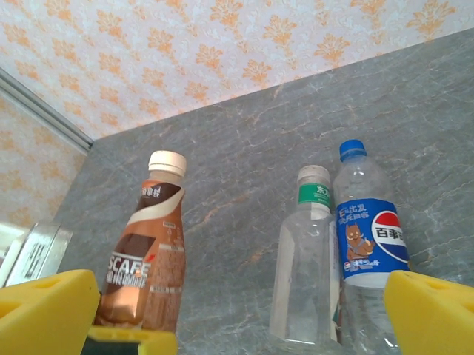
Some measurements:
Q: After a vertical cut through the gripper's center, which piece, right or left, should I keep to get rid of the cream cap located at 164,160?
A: Right
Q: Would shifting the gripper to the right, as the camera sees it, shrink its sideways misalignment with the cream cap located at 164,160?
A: No
